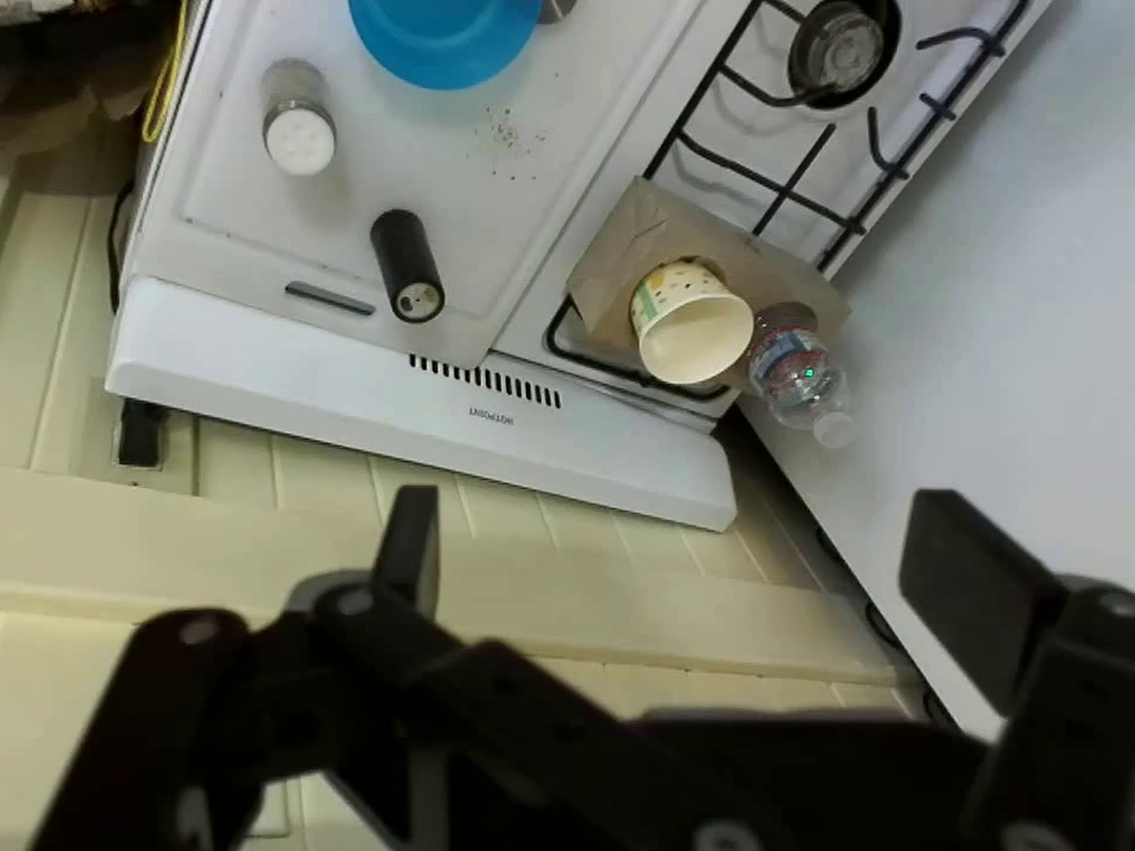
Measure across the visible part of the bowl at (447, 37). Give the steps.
Real span ≈ 10.1 cm
Opposite edges: (364, 45), (525, 45)
Span in the image = 525 − 364 = 161 px
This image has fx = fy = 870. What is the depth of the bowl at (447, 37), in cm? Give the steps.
Depth = focal length × real span ÷ span in the image = 870 × 10.1 ÷ 161 = 54.6 cm
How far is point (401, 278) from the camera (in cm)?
59.3
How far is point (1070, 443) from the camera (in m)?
0.683
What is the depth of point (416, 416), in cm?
71.9
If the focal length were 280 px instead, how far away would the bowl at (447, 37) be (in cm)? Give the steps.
Depth = focal length × real span ÷ span in the image = 280 × 10.1 ÷ 161 = 17.6 cm
